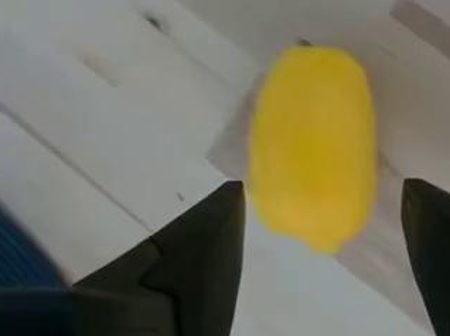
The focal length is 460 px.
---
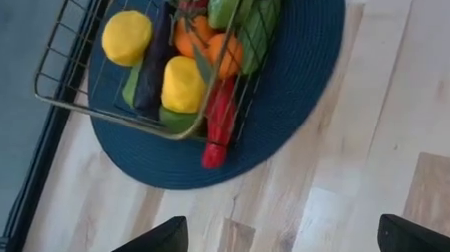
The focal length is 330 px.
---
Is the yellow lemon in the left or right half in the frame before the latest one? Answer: right
